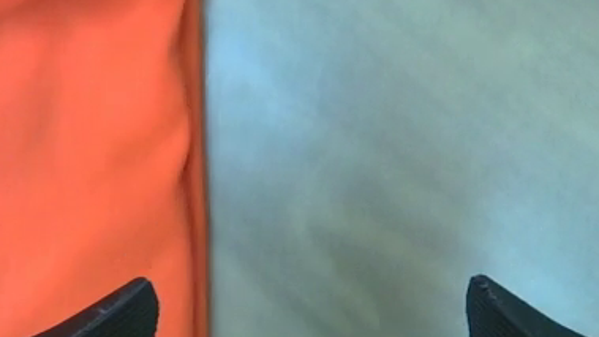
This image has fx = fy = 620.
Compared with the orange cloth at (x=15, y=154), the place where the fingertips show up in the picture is lower.
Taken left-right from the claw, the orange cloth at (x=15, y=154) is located 102 millimetres left.
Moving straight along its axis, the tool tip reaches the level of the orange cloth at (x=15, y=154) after 70 millimetres.
